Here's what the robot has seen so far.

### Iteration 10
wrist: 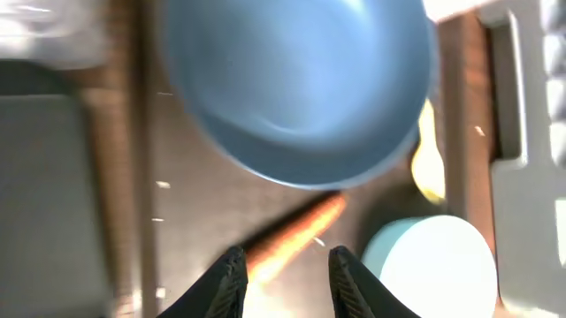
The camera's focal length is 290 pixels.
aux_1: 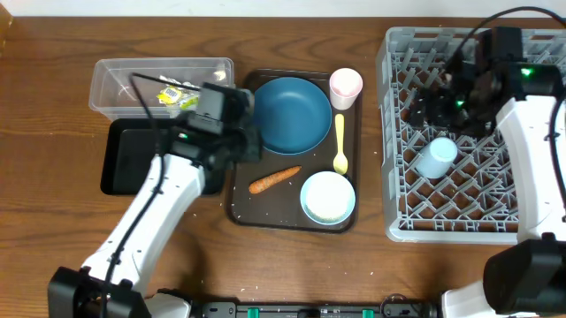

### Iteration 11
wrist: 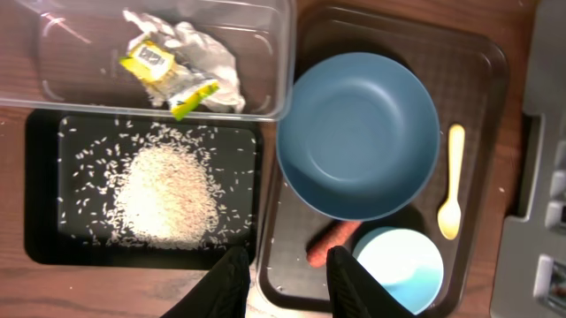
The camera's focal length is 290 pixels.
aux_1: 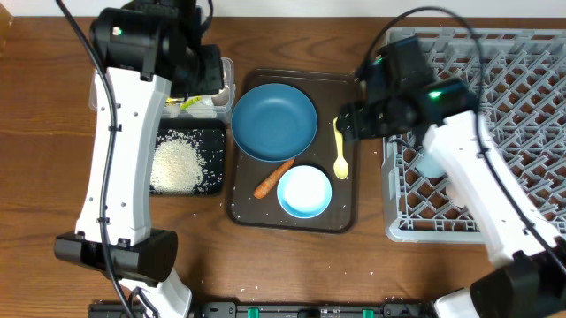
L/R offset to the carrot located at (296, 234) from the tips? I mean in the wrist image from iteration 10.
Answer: 0.4 inches to the right
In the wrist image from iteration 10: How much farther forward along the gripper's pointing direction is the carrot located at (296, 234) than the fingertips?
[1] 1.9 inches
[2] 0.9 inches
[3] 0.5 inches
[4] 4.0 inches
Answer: [4]
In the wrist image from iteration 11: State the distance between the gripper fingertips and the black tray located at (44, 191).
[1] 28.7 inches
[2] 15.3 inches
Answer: [2]
